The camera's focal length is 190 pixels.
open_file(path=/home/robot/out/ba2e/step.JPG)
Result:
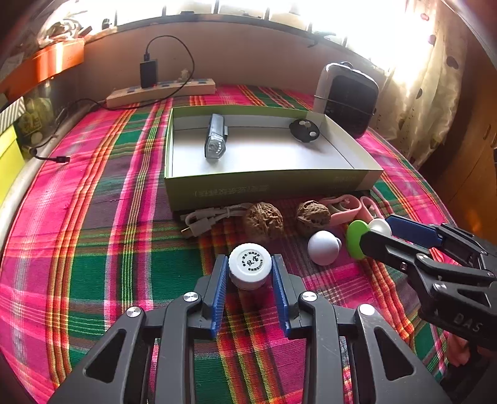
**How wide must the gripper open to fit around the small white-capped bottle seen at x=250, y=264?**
Around 2.6 centimeters.

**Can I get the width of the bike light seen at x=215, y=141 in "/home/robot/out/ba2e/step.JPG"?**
Around 2.0 centimeters.

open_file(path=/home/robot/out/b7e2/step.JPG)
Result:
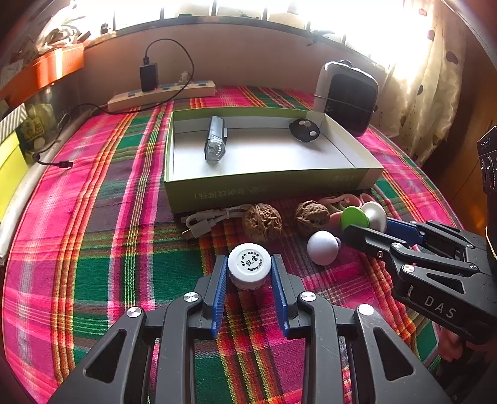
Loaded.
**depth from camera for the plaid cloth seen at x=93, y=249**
Around 11.9 centimeters.

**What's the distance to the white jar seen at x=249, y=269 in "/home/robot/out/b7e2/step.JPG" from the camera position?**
Around 10.9 centimeters.

